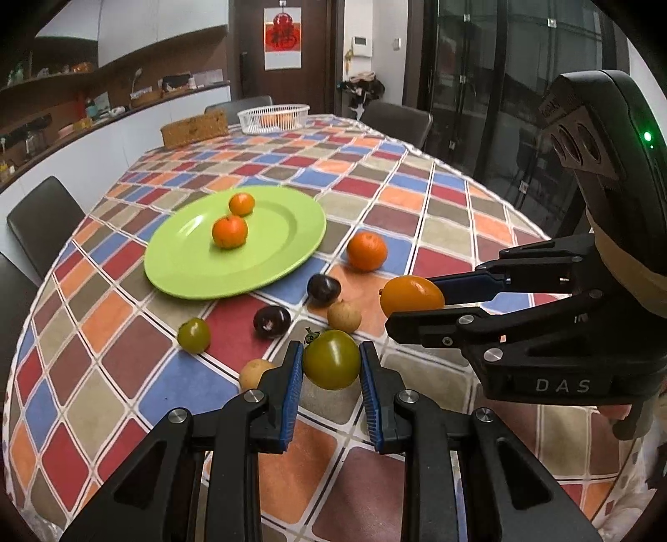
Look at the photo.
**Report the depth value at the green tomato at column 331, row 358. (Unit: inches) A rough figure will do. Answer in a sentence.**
The green tomato at column 331, row 358 lies at roughly 4 inches from the camera.

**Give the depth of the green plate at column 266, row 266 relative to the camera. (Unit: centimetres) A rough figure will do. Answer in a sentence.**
The camera is separated from the green plate at column 266, row 266 by 24 centimetres.

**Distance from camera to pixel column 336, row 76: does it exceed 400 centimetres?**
Nope.

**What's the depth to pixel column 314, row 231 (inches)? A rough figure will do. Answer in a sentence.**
Pixel column 314, row 231 has a depth from the camera of 11 inches.

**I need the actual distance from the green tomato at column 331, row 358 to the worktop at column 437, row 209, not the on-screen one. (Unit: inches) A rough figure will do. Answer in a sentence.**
Going straight from the green tomato at column 331, row 358 to the worktop at column 437, row 209 covers 13 inches.

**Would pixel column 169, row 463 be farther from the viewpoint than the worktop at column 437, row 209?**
Nope.

